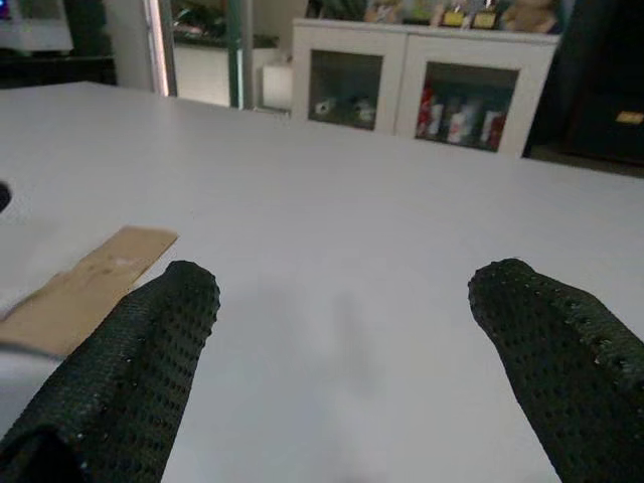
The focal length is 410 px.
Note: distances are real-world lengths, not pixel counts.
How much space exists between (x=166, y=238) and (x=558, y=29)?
43.75 inches

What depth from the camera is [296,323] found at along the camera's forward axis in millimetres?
256

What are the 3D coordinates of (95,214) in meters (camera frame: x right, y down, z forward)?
(-0.210, -0.023, 0.378)

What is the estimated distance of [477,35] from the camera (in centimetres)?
92.1

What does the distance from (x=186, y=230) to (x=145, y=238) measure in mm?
34

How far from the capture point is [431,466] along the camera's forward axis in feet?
0.576

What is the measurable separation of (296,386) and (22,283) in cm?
20.9

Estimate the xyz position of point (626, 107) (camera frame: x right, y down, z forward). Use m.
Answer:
(0.646, -0.280, 0.858)

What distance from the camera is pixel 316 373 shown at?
222 millimetres

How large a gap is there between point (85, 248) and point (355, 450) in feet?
0.868

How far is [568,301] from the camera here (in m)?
0.075

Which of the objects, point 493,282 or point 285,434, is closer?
point 493,282

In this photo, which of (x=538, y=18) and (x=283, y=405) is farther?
(x=538, y=18)

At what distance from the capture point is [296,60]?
44.32 inches

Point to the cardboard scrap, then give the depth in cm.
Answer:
(87, 286), 28.1 cm

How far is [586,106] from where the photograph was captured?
89.4 centimetres

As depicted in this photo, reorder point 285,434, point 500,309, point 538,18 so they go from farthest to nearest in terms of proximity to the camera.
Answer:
point 538,18, point 285,434, point 500,309

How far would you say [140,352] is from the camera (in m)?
0.067
